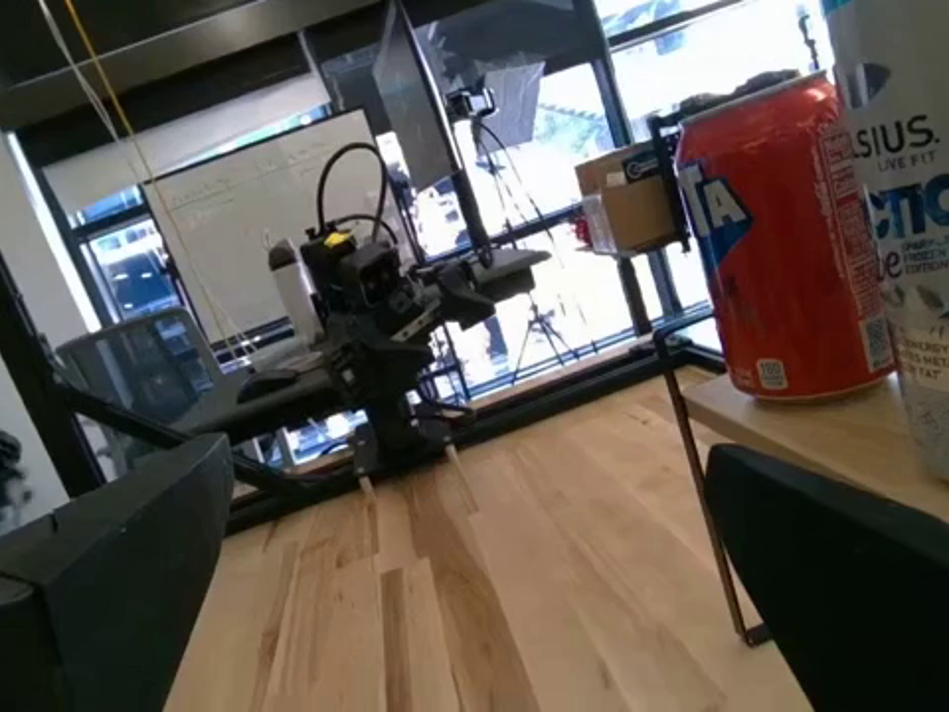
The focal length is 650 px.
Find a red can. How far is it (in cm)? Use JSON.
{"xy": [770, 186], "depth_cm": 23.5}
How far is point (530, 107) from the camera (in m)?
3.741
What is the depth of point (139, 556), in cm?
7.7
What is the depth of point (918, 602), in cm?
6.8
